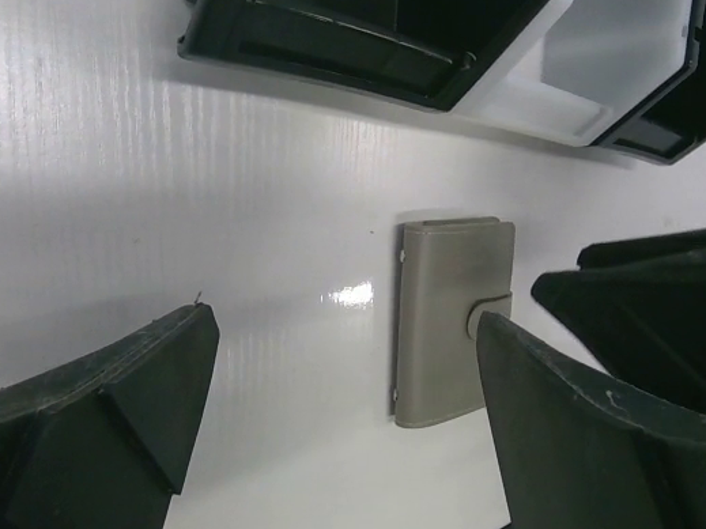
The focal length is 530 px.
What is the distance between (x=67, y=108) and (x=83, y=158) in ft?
0.054

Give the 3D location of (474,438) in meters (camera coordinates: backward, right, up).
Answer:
(-0.331, 0.075, -0.108)

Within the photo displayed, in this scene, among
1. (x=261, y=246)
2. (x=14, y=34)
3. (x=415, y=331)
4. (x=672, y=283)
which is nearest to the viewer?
(x=14, y=34)

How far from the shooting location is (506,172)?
31.3 cm

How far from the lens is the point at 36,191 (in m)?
0.169

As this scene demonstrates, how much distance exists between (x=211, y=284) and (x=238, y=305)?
0.049ft

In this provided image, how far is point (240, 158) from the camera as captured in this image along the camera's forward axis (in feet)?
0.689

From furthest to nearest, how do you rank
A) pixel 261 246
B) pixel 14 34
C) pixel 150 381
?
pixel 261 246
pixel 14 34
pixel 150 381

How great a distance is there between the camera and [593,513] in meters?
0.073

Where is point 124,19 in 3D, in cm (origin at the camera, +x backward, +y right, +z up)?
(-17.7, -7.6, 8.2)

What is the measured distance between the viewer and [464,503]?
334mm

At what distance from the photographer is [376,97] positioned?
0.215 meters

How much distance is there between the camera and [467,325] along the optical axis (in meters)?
0.281

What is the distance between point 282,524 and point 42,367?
0.132 meters

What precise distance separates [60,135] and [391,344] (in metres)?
0.175

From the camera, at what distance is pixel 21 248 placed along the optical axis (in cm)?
16.8

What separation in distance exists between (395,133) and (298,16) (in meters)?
0.099

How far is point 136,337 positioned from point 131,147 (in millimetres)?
94

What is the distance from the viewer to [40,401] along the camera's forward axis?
0.081 metres

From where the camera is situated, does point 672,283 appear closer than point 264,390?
Yes

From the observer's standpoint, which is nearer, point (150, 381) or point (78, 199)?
point (150, 381)

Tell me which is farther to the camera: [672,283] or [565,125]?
[565,125]

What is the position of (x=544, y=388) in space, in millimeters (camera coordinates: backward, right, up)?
(-92, 34, -22)
